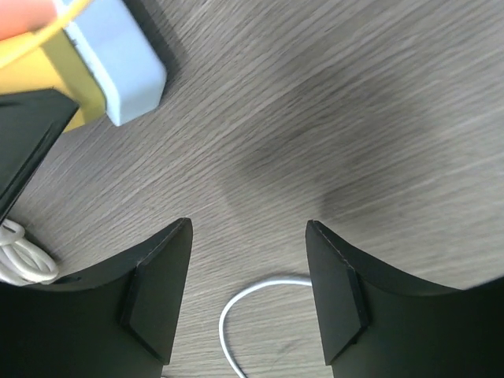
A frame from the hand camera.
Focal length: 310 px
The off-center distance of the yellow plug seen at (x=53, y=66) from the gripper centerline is 8.2 cm left.
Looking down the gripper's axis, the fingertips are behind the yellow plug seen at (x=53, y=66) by 4.0 cm.
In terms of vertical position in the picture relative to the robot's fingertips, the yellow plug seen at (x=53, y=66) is further up.
